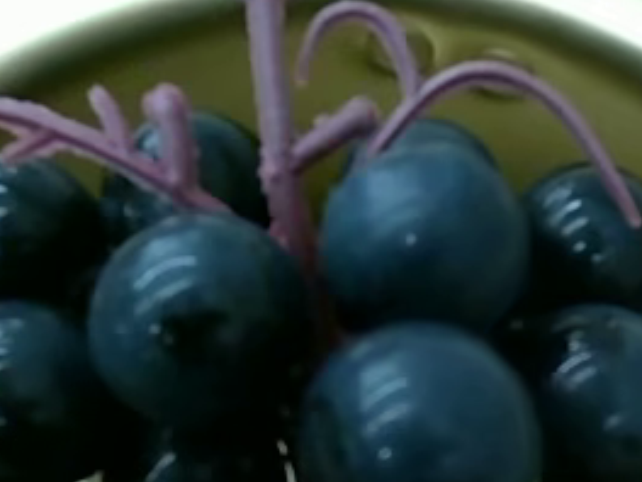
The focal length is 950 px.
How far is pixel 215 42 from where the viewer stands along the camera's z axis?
0.127 m

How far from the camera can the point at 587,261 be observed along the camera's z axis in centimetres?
9.8

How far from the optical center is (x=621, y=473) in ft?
0.293

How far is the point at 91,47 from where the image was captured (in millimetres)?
127

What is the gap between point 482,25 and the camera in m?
0.120

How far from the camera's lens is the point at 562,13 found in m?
0.115

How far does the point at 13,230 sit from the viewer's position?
0.336ft

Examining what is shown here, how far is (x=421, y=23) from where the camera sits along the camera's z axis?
0.402ft
